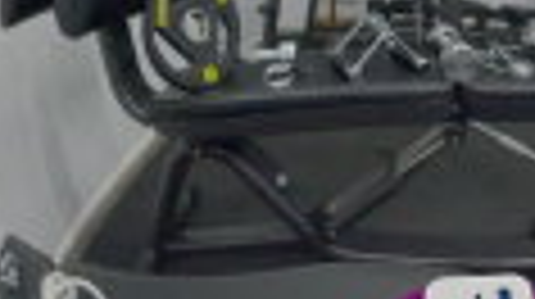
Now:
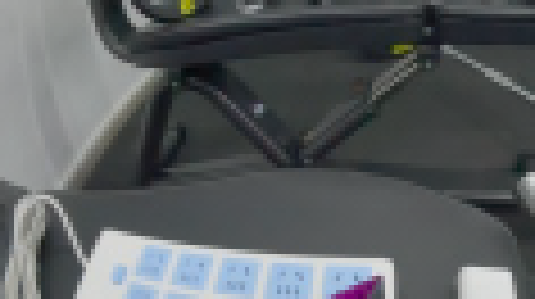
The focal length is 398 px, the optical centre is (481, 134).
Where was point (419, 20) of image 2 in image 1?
[448, 98]
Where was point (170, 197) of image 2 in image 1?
[224, 290]
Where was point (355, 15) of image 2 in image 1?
[387, 95]
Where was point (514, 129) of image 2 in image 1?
[528, 192]
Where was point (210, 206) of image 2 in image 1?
out of view
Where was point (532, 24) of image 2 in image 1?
out of view
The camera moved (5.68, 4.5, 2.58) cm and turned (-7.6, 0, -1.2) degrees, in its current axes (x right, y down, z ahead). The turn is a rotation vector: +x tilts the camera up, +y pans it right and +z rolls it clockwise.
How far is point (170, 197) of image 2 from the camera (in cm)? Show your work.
Match in image 1: (224, 290)
Lens distortion: too large to triangulate
Estimated depth ≈ 30.8 cm
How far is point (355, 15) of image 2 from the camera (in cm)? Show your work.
Match in image 1: (387, 95)
Lens distortion: too large to triangulate
Estimated depth ≈ 65.8 cm
